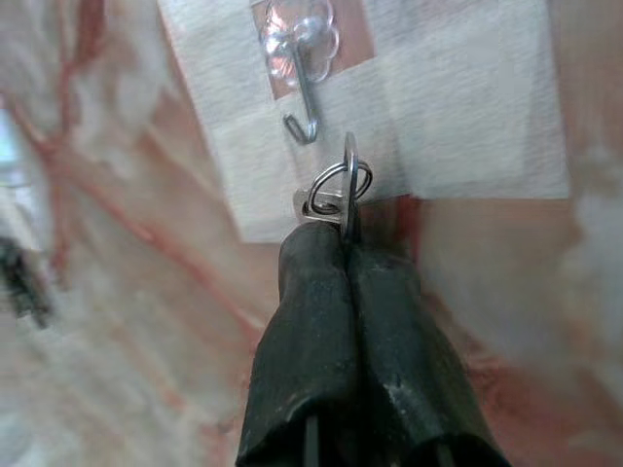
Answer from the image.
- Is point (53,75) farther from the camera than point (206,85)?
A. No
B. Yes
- B. Yes
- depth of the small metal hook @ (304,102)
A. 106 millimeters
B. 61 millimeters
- A. 106 millimeters
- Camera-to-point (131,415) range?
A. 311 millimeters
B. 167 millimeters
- A. 311 millimeters
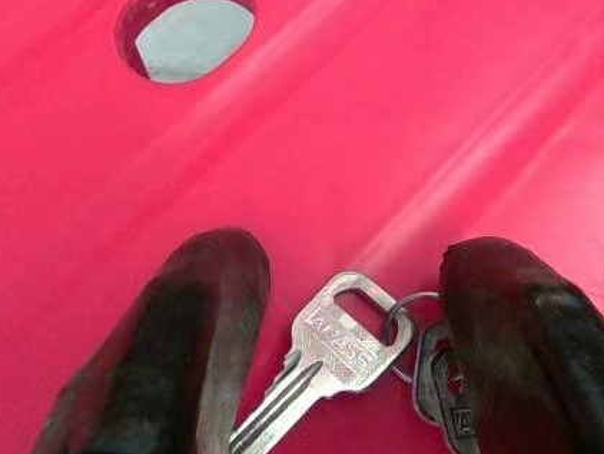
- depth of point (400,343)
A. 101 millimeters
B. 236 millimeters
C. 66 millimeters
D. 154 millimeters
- A. 101 millimeters
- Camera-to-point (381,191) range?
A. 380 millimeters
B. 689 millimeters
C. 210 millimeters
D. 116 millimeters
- D. 116 millimeters
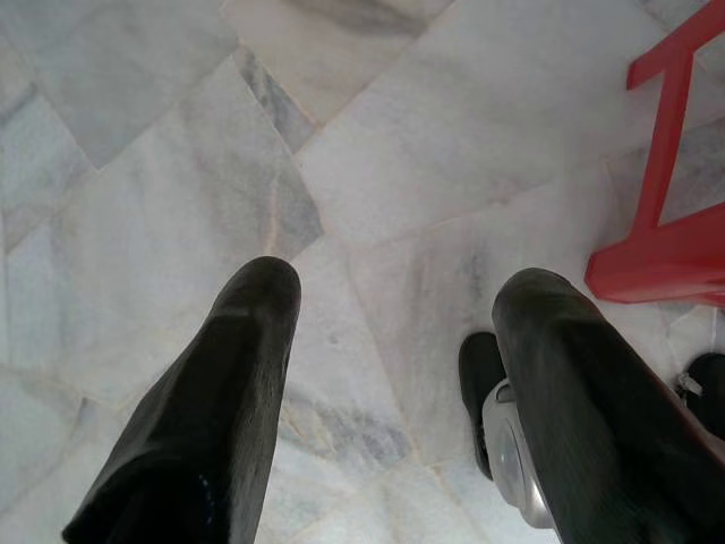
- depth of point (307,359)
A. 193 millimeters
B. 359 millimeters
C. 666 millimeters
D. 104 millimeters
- C. 666 millimeters
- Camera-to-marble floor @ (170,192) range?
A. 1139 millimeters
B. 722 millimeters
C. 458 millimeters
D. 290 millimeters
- B. 722 millimeters
